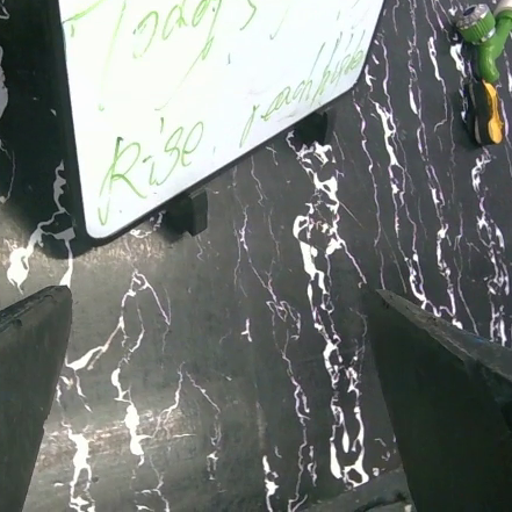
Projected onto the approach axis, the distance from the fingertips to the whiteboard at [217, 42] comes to 0.16 meters.
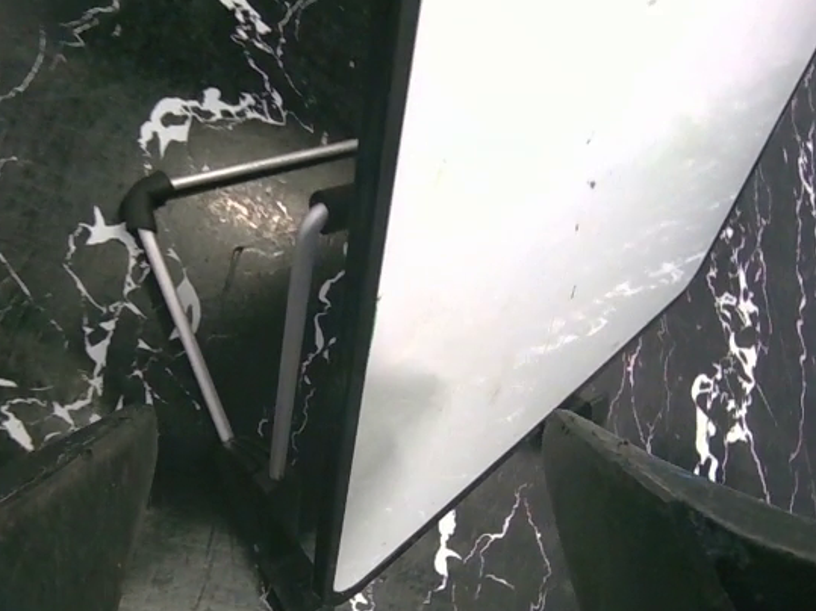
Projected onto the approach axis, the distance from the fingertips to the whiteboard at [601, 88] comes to 0.06 meters.
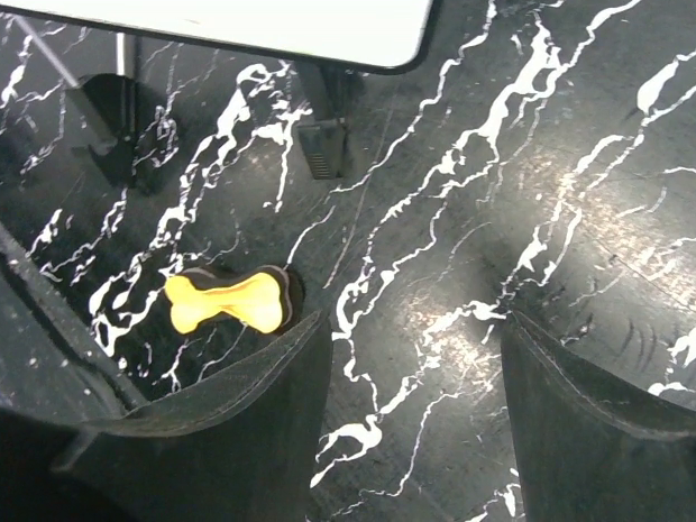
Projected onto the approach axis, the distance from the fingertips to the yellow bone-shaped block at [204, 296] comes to 0.08 meters.
